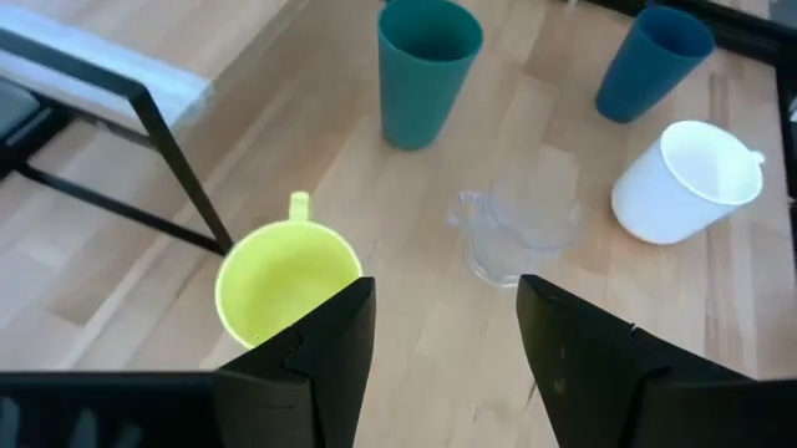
Question: Which direction word would guide someone correctly about where the handle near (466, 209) is relative to the white mug, right or left?
Answer: left

Question: To move the white mug to the centre of the picture, should it be slid left or right?
Answer: left

Question: Suppose a haze effect is added that grows stronger toward the bottom of the picture; which of the teal-green cup or the handle looks hazier?
Answer: the handle

Question: After a quarter turn clockwise of the image, which of the teal-green cup or the white mug lies closer to the right edge?
Answer: the teal-green cup

